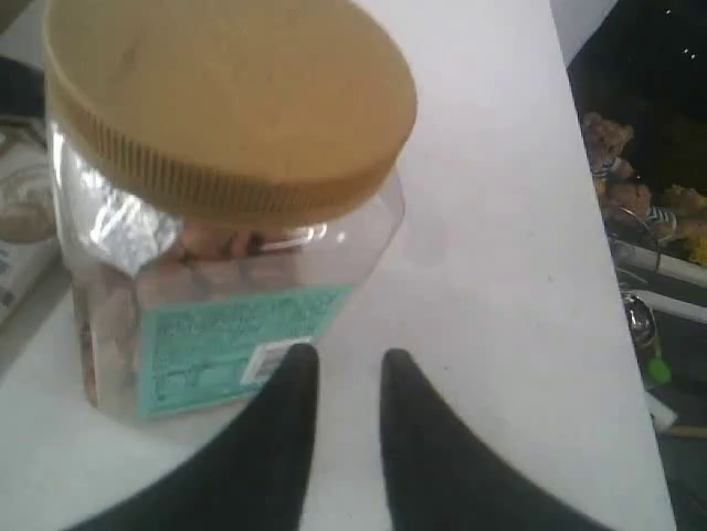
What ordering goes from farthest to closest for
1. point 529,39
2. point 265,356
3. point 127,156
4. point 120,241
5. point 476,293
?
1. point 529,39
2. point 476,293
3. point 265,356
4. point 120,241
5. point 127,156

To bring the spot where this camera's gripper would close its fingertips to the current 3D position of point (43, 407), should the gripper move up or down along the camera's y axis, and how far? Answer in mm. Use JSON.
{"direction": "down", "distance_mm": 34}

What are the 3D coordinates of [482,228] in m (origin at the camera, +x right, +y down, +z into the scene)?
(0.087, -0.009, 0.366)

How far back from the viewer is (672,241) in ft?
4.948

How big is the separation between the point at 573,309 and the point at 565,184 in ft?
0.389

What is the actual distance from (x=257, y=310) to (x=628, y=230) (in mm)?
1510

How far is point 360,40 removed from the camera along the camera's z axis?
0.522 feet

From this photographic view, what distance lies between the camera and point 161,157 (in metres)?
0.112

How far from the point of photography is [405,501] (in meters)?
0.083

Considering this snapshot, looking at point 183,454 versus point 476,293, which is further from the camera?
point 476,293

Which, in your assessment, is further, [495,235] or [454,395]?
[495,235]

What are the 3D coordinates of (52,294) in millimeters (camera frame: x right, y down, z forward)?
(-133, 23, 244)

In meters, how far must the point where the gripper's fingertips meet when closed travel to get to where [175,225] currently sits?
0.056

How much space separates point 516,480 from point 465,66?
45.4 centimetres

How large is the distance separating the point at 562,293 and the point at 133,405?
26.4 centimetres

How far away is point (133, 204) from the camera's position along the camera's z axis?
0.130 metres

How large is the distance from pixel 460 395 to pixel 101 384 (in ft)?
0.568

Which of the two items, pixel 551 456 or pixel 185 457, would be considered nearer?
pixel 185 457

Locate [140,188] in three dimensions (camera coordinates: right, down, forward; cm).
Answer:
(-4.7, -1.2, 12.0)

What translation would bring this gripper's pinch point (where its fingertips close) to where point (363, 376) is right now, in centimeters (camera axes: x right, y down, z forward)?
(0.6, 3.6, 15.4)

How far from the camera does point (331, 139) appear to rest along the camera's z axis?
132 millimetres

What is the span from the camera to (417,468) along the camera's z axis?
75 mm

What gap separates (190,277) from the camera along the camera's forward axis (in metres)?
0.144

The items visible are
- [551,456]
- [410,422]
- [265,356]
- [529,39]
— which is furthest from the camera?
[529,39]

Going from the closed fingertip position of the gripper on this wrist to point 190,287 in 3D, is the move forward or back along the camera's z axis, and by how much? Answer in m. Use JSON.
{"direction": "forward", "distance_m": 0.027}

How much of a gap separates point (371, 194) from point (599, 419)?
0.775ft

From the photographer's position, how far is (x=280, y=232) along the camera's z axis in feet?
0.480
